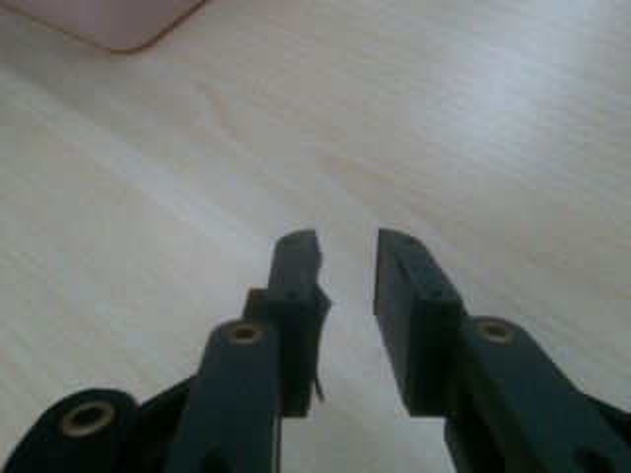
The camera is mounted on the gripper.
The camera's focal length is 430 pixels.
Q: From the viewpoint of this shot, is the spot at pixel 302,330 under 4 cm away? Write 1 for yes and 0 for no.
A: 0
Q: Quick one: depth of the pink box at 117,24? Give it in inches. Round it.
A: 9 in.
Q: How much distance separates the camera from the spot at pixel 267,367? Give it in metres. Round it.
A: 0.06 m.
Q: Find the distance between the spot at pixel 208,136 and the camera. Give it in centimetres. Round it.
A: 20 cm.
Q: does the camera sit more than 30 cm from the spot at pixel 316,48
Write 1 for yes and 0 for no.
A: 0
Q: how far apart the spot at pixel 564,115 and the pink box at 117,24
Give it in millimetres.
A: 230 mm.
